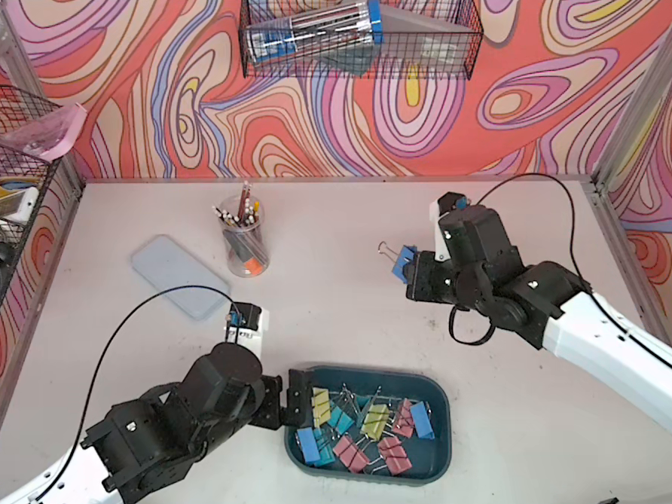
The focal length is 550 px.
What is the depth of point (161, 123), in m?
1.156
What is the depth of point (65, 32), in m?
0.989
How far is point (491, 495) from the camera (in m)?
0.819
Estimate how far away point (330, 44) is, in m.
0.813
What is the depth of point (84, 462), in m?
0.497
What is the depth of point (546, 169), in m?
1.265
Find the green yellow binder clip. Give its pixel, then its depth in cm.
(376, 417), 87.2 cm
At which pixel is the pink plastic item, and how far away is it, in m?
(50, 136), 0.786 m
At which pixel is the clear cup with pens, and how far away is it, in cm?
(240, 221), 94.5 cm
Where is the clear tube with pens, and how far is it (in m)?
(349, 27), 0.797 m
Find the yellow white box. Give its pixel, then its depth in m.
(16, 199), 0.754 m
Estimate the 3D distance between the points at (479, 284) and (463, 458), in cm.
40.0
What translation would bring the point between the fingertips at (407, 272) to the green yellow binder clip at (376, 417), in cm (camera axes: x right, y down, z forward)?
-4.2, 23.3, 4.9
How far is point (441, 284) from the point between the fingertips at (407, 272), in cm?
13.1
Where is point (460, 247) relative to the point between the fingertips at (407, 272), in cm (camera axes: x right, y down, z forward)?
2.5, -4.2, -20.1
